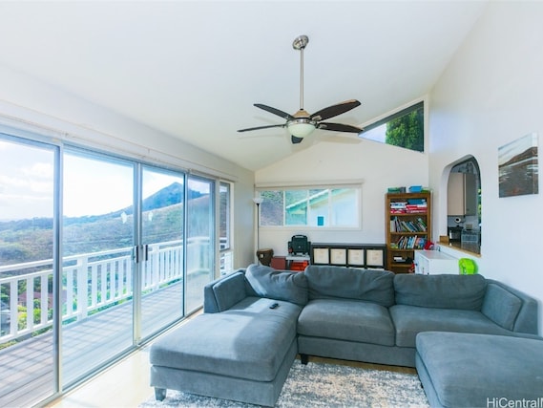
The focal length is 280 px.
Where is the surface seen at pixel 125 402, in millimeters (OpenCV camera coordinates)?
(-1098, 1489, 2090)

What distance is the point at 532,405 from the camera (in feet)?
5.08

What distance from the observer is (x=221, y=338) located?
2089mm

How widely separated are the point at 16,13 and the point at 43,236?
4.81 feet

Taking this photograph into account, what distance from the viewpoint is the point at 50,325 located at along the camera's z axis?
2389mm

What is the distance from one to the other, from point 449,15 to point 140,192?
12.1 ft

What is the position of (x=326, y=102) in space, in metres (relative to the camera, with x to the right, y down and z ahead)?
(0.79, -1.45, 4.12)

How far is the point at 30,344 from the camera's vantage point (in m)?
2.41

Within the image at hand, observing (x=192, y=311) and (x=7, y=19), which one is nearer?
(x=7, y=19)

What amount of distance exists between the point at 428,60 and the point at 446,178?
1.82 metres

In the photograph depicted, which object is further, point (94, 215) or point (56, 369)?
point (94, 215)

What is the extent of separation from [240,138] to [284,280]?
228cm

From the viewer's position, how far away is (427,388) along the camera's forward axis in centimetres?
202

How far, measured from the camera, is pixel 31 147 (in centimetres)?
202

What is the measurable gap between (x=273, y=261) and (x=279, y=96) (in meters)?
3.66

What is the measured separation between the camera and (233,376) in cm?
195

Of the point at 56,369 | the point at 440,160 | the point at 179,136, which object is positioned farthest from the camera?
the point at 440,160

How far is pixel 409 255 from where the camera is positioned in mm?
5522

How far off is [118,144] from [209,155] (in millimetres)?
1876

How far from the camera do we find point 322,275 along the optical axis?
125 inches

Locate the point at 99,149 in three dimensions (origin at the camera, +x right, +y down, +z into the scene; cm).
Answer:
(-155, -49, 250)

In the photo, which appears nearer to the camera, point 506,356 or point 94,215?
point 506,356

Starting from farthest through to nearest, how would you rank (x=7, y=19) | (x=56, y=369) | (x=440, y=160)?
(x=440, y=160), (x=56, y=369), (x=7, y=19)
